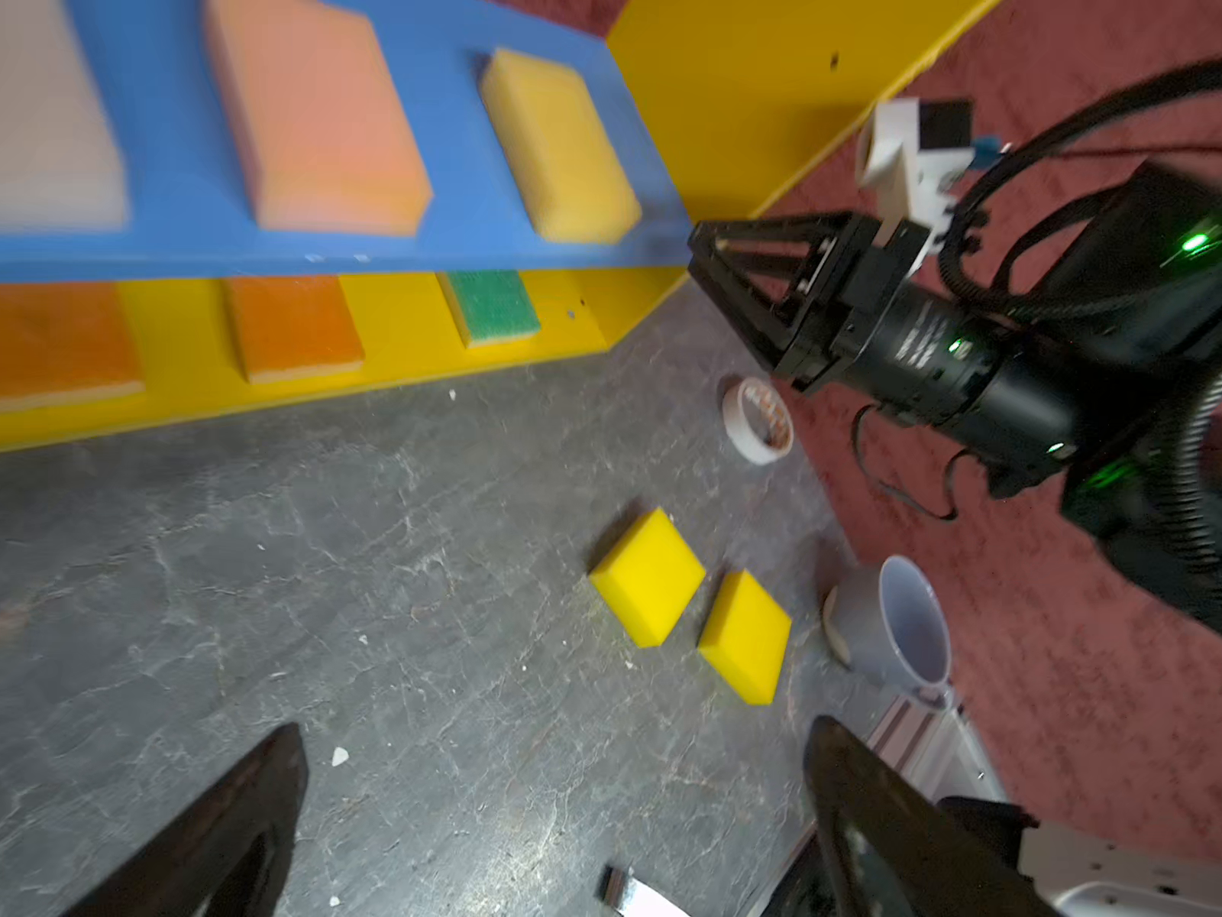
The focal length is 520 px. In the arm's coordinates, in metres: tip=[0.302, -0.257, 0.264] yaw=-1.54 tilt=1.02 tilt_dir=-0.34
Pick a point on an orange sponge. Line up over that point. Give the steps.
Orange sponge: at (40, 341)
Spot straight below the gripper: (321, 737)
Offset right in the image ≈ -0.168 m
Offset up in the image ≈ 0.169 m
Image right, in the arm's axes = (cos(yaw), sin(yaw)) = (cos(-1.54), sin(-1.54)) = (0.031, -1.000)
Image up, in the arm's axes = (-sin(yaw), cos(yaw)) = (1.000, 0.031)
Move = offset right × image right + offset up × image up = -0.168 × (0.031, -1.000) + 0.169 × (1.000, 0.031) = (0.164, 0.173) m
Goal = tip + move = (0.302, -0.257) + (0.164, 0.173) = (0.466, -0.084) m
Length of the move = √(0.164² + 0.173²) = 0.238 m
Already lined up (within 0.02 m)? 0.238 ≥ 0.02, so no
